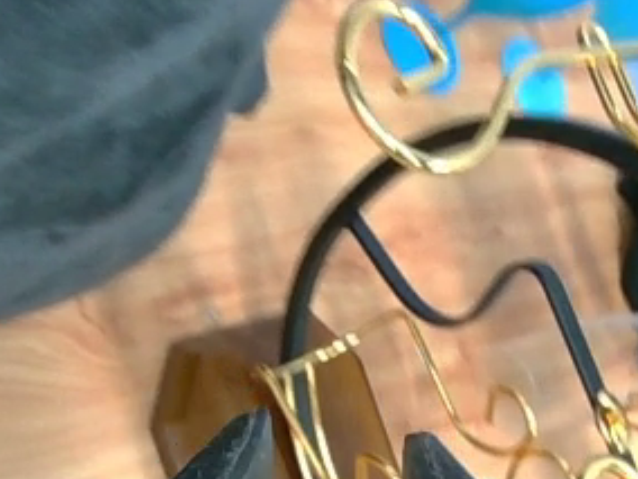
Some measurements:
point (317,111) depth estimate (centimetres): 57.2
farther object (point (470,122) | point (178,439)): point (178,439)
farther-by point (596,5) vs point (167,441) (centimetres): 23.6
